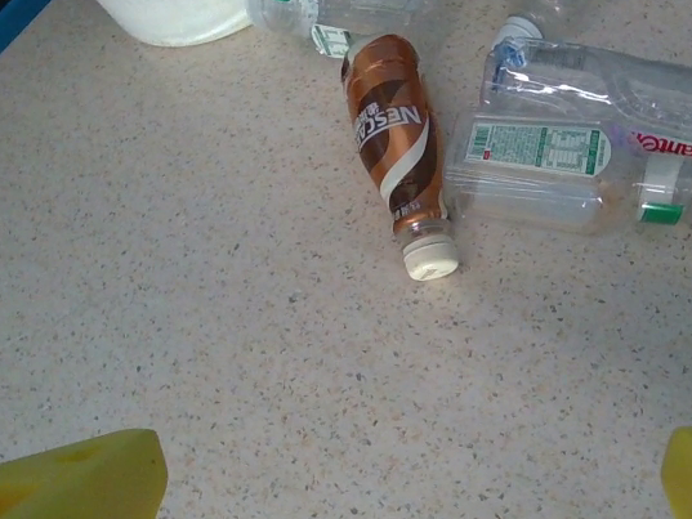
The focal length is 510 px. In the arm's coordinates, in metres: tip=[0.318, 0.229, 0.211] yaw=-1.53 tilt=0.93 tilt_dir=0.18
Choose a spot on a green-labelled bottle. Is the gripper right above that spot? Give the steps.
Green-labelled bottle: at (357, 5)
Where the gripper would land: (477, 493)
Error right in the picture ≈ -0.060 m
Error up in the picture ≈ 0.320 m
Picture right, in the arm's axes = (cos(yaw), sin(yaw)) = (cos(-1.53), sin(-1.53)) = (0.041, -0.999)
Picture up, in the arm's axes = (-sin(yaw), cos(yaw)) = (0.999, 0.041)
Move = error right · picture right + error up · picture up = -0.060 · (0.041, -0.999) + 0.320 · (0.999, 0.041) = (0.317, 0.073) m
Goal = tip + move = (0.318, 0.229) + (0.317, 0.073) = (0.635, 0.302) m
Distance to move = √(0.317² + 0.073²) = 0.325 m
Lined up (within 0.02 m)? 0.325 ≥ 0.02, so no
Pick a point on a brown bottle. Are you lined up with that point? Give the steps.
Brown bottle: at (392, 133)
Where the gripper would land: (477, 493)
Error right in the picture ≈ -0.035 m
Error up in the picture ≈ 0.201 m
Picture right, in the arm's axes = (cos(yaw), sin(yaw)) = (cos(-1.53), sin(-1.53)) = (0.041, -0.999)
Picture up, in the arm's axes = (-sin(yaw), cos(yaw)) = (0.999, 0.041)
Move = error right · picture right + error up · picture up = -0.035 · (0.041, -0.999) + 0.201 · (0.999, 0.041) = (0.199, 0.043) m
Goal = tip + move = (0.318, 0.229) + (0.199, 0.043) = (0.517, 0.272) m
Distance to move = √(0.199² + 0.043²) = 0.204 m
Lined up (within 0.02 m)? 0.204 ≥ 0.02, so no
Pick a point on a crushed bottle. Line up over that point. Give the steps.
Crushed bottle: at (634, 88)
Where the gripper would land: (477, 493)
Error right in the picture ≈ 0.110 m
Error up in the picture ≈ 0.215 m
Picture right, in the arm's axes = (cos(yaw), sin(yaw)) = (cos(-1.53), sin(-1.53)) = (0.041, -0.999)
Picture up, in the arm's axes = (-sin(yaw), cos(yaw)) = (0.999, 0.041)
Move = error right · picture right + error up · picture up = 0.110 · (0.041, -0.999) + 0.215 · (0.999, 0.041) = (0.219, -0.101) m
Goal = tip + move = (0.318, 0.229) + (0.219, -0.101) = (0.537, 0.128) m
Distance to move = √(0.219² + (-0.101)²) = 0.241 m
Lined up to begin with (within 0.02 m)? 0.241 ≥ 0.02, so no
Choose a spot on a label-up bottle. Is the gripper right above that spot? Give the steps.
Label-up bottle: at (570, 171)
Where the gripper would land: (477, 493)
Error right in the picture ≈ 0.063 m
Error up in the picture ≈ 0.156 m
Picture right, in the arm's axes = (cos(yaw), sin(yaw)) = (cos(-1.53), sin(-1.53)) = (0.041, -0.999)
Picture up, in the arm's axes = (-sin(yaw), cos(yaw)) = (0.999, 0.041)
Move = error right · picture right + error up · picture up = 0.063 · (0.041, -0.999) + 0.156 · (0.999, 0.041) = (0.158, -0.057) m
Goal = tip + move = (0.318, 0.229) + (0.158, -0.057) = (0.476, 0.172) m
Distance to move = √(0.158² + (-0.057)²) = 0.168 m
Lined up (within 0.02 m)? 0.168 ≥ 0.02, so no
